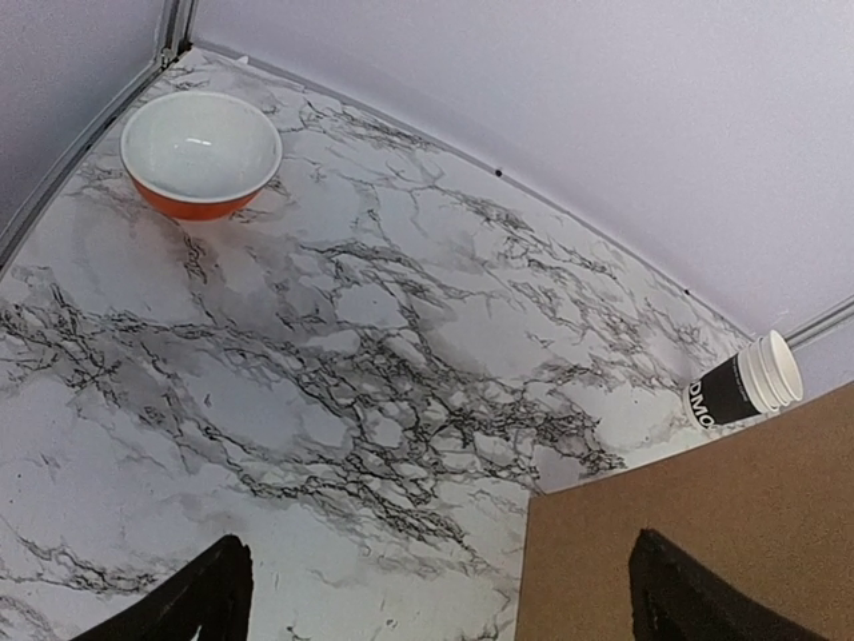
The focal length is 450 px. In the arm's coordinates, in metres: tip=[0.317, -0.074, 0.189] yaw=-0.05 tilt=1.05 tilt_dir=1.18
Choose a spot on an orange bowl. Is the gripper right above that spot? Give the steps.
Orange bowl: at (200, 150)
Going straight down, the gripper lands at: (285, 558)
Gap right in the picture ≈ -0.117 m
Gap up in the picture ≈ 0.272 m
Picture right, in the arm's axes = (cos(yaw), sin(yaw)) = (cos(-0.05), sin(-0.05)) = (0.999, -0.050)
Picture up, in the arm's axes = (-sin(yaw), cos(yaw)) = (0.050, 0.999)
Move = gap right × picture right + gap up × picture up = -0.117 × (0.999, -0.050) + 0.272 × (0.050, 0.999) = (-0.103, 0.278) m
Goal = tip + move = (0.317, -0.074) + (-0.103, 0.278) = (0.214, 0.204) m
Length of the move = √((-0.103)² + 0.278²) = 0.296 m
Lined up (within 0.02 m)? 0.296 ≥ 0.02, so no
